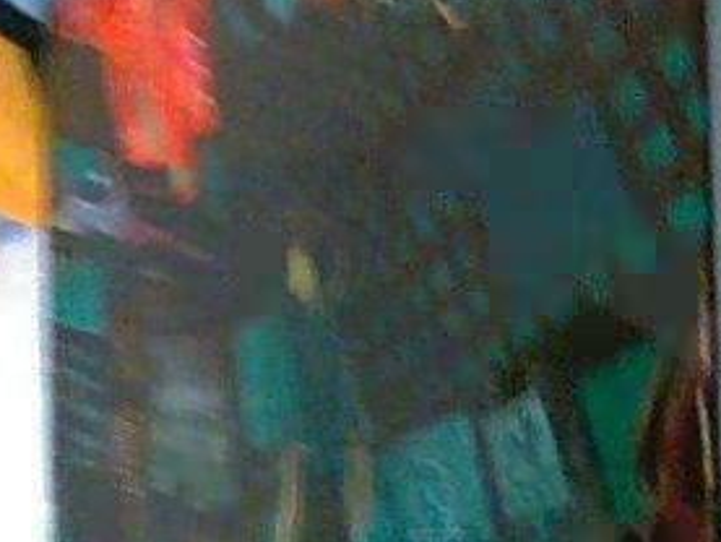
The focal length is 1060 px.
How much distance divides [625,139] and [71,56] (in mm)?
126

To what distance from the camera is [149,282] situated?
15.4 centimetres

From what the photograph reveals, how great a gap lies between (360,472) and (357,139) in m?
0.03

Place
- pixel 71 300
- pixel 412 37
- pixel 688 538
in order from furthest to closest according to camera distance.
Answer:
1. pixel 71 300
2. pixel 412 37
3. pixel 688 538

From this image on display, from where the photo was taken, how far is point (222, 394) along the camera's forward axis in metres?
0.13

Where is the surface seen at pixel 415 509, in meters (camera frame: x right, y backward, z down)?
(0.005, -0.098, 0.022)

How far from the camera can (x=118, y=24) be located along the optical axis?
164mm

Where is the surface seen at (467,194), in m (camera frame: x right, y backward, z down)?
(0.009, -0.091, -0.006)

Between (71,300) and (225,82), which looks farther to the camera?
(71,300)

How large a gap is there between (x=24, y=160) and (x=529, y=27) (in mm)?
156

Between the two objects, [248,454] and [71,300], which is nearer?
[248,454]

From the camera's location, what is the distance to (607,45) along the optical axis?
0.254 ft

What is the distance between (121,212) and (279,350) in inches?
2.16

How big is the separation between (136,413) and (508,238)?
0.09 m

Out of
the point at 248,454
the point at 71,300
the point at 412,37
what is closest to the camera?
the point at 412,37

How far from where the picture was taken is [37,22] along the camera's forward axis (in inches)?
8.27

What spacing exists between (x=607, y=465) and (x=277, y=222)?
56 millimetres

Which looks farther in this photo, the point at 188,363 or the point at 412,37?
the point at 188,363

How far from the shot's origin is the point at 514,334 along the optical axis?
0.281ft

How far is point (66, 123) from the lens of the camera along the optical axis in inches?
7.16

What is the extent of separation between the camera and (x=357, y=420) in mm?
107

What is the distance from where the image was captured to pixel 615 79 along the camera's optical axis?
77 mm

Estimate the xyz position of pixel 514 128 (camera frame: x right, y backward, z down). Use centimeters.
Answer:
(1.2, -8.5, -1.1)
